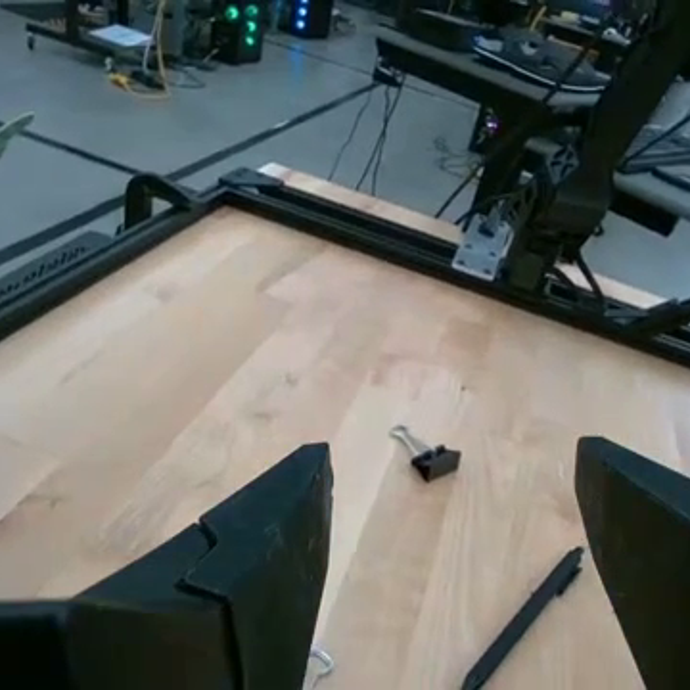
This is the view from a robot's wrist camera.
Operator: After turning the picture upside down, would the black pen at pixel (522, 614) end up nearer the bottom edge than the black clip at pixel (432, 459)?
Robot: No
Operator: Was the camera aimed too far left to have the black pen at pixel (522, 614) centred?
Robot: Yes
